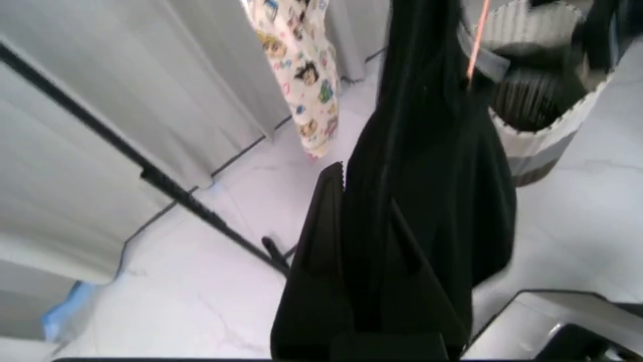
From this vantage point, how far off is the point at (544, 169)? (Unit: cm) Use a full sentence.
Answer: The z-distance from the camera to the point at (544, 169) is 103.0 centimetres.
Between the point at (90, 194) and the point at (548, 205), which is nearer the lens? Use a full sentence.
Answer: In the depth comparison of the point at (548, 205) and the point at (90, 194), the closer one is the point at (548, 205).
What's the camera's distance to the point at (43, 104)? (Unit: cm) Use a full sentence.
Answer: Looking through the camera, the point at (43, 104) is about 100.2 centimetres away.
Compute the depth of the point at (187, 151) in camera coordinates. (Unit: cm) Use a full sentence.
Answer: From where the picture was taken, the point at (187, 151) is about 141.2 centimetres away.
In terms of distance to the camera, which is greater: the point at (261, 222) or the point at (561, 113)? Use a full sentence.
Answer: In this photo, of the point at (261, 222) and the point at (561, 113), the more distant one is the point at (261, 222).
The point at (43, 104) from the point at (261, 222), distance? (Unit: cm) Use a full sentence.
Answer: A string stretched from the point at (43, 104) to the point at (261, 222) would measure 83.9 centimetres.
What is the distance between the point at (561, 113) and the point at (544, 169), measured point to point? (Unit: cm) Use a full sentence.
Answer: The real-world distance between the point at (561, 113) and the point at (544, 169) is approximately 21.0 centimetres.
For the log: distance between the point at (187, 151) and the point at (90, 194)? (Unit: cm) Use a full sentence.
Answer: As the crow flies, the point at (187, 151) to the point at (90, 194) is 39.9 centimetres.
